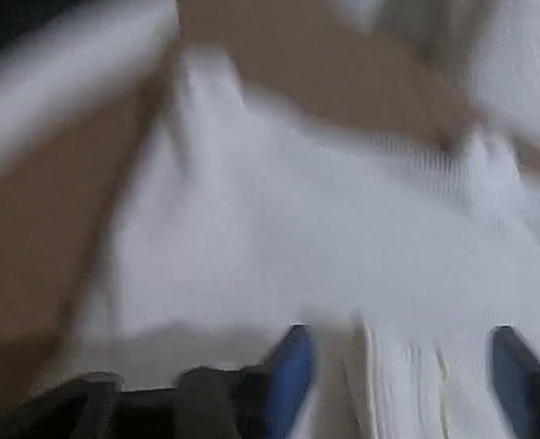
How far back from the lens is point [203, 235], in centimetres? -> The depth is 23.0 centimetres.
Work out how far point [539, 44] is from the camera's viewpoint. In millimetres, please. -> Looks like 594 millimetres.
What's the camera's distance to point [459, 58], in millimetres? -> About 657 millimetres.
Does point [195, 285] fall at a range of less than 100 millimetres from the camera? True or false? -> False
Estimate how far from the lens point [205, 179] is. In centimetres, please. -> Maybe 25.3 centimetres.
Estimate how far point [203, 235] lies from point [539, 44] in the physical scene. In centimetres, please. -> 52.6 centimetres
